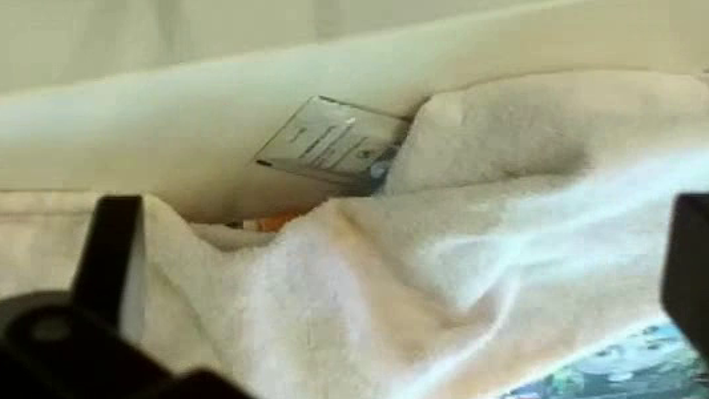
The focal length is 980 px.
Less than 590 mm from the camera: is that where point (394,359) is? Yes
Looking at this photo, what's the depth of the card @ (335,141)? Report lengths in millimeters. 464 mm
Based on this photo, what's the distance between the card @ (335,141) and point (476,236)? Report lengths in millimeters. 81 mm
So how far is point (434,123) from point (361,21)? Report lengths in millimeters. 60 mm
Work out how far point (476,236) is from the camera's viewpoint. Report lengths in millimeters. 432 mm
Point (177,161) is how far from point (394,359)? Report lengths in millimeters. 138 mm
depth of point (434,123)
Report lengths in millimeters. 433 mm
